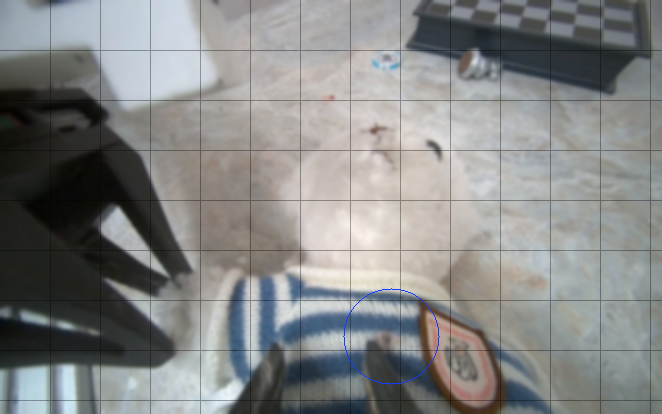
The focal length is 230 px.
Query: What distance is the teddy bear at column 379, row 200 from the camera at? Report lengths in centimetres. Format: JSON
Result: {"estimate_cm": 11.4}
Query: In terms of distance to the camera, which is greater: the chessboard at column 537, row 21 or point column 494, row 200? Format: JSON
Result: {"estimate": "chessboard at column 537, row 21"}
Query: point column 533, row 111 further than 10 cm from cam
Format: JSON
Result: {"estimate": true}
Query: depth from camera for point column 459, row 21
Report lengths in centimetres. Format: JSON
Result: {"estimate_cm": 29.1}
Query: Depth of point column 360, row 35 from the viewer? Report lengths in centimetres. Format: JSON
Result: {"estimate_cm": 36.9}
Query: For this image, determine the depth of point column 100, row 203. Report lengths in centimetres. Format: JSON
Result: {"estimate_cm": 10.6}
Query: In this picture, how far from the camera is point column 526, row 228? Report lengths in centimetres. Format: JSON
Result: {"estimate_cm": 20.3}
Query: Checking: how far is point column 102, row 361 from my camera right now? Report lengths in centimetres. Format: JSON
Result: {"estimate_cm": 9.5}
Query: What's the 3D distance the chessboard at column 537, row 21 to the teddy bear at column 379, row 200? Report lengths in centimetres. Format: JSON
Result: {"estimate_cm": 35.7}
